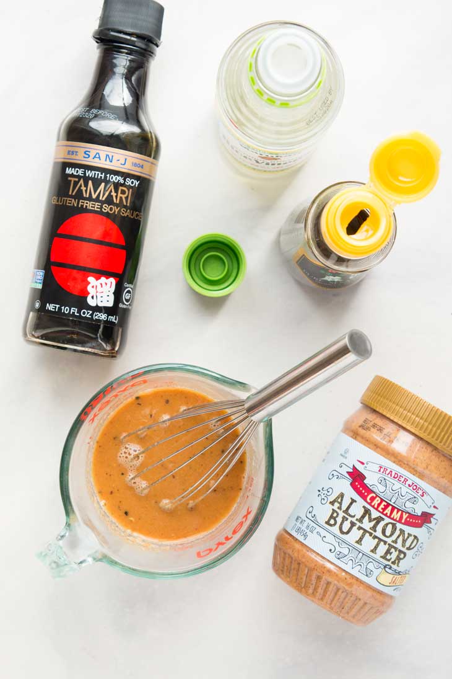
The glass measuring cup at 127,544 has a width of 4 in.
